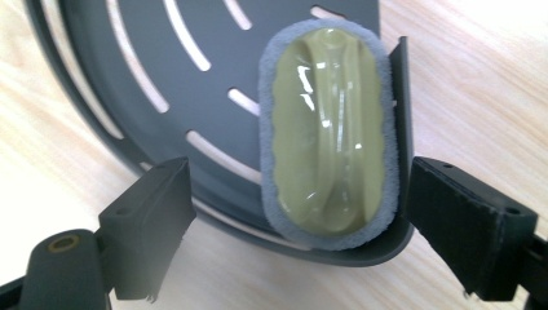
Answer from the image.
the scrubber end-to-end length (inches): 5.3
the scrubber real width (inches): 3.1
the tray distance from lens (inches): 7.7
